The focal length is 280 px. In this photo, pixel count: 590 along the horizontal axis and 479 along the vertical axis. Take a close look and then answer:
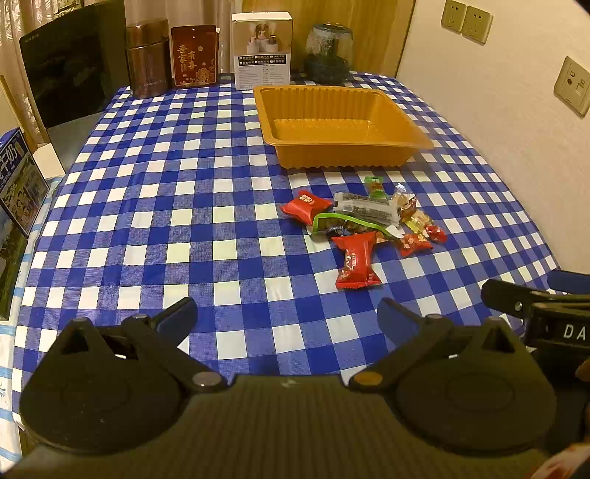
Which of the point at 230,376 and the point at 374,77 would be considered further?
the point at 374,77

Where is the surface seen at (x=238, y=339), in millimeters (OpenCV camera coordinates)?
(-48, 102, 247)

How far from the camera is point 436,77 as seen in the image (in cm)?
59.4

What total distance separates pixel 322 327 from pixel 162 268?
0.609 feet

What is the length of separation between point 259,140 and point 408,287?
338 mm

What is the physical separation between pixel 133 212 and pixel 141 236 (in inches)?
1.89

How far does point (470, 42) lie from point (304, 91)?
17.96 inches

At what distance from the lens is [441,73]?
0.57 meters

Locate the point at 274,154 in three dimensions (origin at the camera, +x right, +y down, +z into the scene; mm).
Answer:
(-22, -126, 435)

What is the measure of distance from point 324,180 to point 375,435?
0.38 meters

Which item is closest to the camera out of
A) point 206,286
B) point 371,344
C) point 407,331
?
point 407,331

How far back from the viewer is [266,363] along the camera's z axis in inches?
9.20

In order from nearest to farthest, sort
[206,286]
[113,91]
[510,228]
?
[206,286] < [510,228] < [113,91]

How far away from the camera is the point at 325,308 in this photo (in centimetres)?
27.5

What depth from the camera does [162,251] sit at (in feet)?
0.98

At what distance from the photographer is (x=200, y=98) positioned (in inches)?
21.89

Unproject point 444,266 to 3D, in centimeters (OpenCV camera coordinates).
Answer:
(20.5, 4.4, 31.6)

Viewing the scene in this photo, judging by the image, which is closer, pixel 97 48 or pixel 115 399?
pixel 115 399

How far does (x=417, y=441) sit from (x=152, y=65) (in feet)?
2.35

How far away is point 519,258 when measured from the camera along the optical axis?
0.33 m

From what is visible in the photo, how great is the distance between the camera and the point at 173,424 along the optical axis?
4.2 cm

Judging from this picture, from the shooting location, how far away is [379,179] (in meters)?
0.39

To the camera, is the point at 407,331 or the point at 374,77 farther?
the point at 374,77
